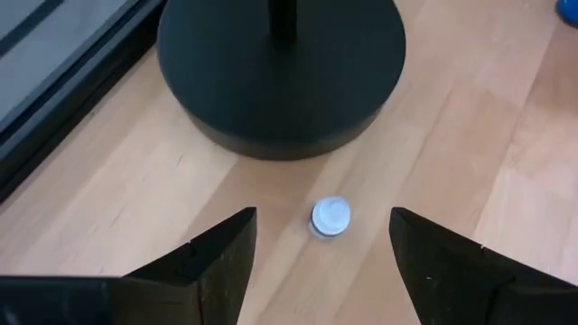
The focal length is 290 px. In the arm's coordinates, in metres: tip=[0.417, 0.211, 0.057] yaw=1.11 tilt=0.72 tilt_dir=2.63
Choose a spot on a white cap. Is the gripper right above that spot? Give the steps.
White cap: at (331, 211)
Going straight down, the gripper lands at: (305, 237)
Error right in the picture ≈ 0.010 m
Error up in the picture ≈ 0.008 m
Picture right, in the arm's axes = (cos(yaw), sin(yaw)) = (cos(1.11), sin(1.11)) = (0.445, 0.896)
Picture up, in the arm's axes = (-sin(yaw), cos(yaw)) = (-0.896, 0.445)
Move = error right × picture right + error up × picture up = 0.010 × (0.445, 0.896) + 0.008 × (-0.896, 0.445) = (-0.003, 0.013) m
Target = tip + move = (0.417, 0.211) + (-0.003, 0.013) = (0.414, 0.224) m
Distance to move = √((-0.003)² + 0.013²) = 0.013 m
Lined up (within 0.02 m)? 0.013 < 0.02, so yes
